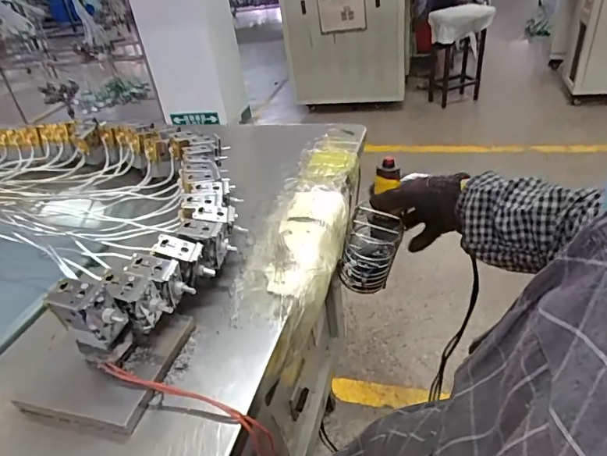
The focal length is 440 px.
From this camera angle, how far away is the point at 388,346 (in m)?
1.485

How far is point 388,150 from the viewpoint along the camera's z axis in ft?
7.621

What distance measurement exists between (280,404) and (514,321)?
0.318 metres

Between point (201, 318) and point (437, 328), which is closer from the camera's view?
point (201, 318)

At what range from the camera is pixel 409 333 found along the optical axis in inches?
59.52

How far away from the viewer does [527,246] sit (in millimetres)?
484

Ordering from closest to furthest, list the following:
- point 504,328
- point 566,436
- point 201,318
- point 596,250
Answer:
point 566,436 < point 596,250 < point 504,328 < point 201,318

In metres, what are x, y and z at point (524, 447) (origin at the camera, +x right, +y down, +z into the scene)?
(0.112, 0.111, 0.222)

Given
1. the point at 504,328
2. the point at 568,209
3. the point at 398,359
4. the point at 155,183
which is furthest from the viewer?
the point at 398,359

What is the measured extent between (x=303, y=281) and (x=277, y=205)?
0.147m

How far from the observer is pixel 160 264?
356 millimetres

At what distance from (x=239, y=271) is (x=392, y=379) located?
3.526 ft

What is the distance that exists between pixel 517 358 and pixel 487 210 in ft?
0.905

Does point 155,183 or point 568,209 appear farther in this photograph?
point 155,183

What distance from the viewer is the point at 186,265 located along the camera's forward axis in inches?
14.78

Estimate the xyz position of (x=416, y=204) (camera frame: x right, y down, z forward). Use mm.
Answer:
(158, -33, 616)

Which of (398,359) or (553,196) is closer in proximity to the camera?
(553,196)

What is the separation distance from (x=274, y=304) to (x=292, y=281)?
2.7 cm

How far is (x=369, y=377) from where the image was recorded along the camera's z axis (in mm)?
1392

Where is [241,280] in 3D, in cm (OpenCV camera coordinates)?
(-5.9, 5.0, 41.7)

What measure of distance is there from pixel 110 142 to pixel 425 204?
18.28 inches

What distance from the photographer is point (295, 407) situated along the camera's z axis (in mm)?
533

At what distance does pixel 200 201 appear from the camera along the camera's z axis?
43.0 cm
